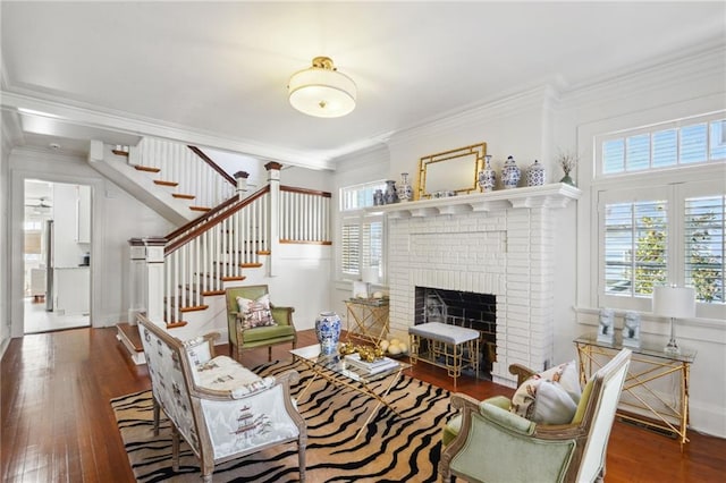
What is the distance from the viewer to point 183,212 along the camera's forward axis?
5.95 metres

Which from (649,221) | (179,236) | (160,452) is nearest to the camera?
(160,452)

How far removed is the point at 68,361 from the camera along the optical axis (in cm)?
429

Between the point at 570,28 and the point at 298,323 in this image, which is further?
the point at 298,323

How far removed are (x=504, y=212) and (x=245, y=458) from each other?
3.17 m

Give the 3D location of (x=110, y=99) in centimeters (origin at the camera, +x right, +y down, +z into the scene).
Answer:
(-262, -148, 368)

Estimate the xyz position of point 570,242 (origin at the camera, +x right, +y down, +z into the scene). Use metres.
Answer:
(2.04, 0.01, 3.51)

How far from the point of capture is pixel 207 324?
4.88 metres

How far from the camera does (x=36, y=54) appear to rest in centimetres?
285

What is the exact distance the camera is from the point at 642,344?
3027 millimetres

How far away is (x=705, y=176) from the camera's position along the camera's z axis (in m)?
2.78

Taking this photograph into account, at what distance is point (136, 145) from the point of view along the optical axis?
5.21 metres

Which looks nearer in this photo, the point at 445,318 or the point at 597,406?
the point at 597,406

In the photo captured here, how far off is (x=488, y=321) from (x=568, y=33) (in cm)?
287

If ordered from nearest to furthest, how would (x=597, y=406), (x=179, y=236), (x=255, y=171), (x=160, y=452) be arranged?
(x=597, y=406)
(x=160, y=452)
(x=179, y=236)
(x=255, y=171)

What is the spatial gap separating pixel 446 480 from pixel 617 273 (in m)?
2.50

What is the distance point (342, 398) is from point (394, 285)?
1891mm

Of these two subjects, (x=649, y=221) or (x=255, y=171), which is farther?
(x=255, y=171)

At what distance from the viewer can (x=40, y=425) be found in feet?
9.11

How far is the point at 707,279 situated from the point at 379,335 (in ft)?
12.5

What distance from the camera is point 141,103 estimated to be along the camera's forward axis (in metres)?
3.79

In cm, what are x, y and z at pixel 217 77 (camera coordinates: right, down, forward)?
(-133, -149, 324)

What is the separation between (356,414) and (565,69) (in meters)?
3.49
